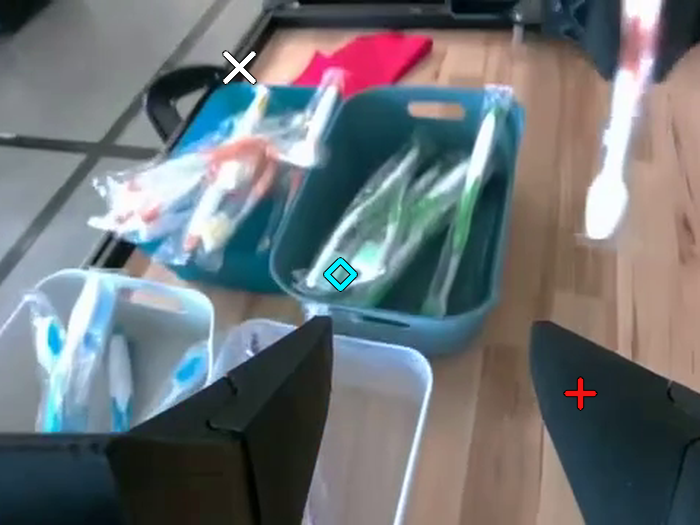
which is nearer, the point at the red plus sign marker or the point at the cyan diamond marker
point at the red plus sign marker

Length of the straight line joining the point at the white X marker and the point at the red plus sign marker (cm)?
57.1

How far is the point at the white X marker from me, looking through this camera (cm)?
56.4

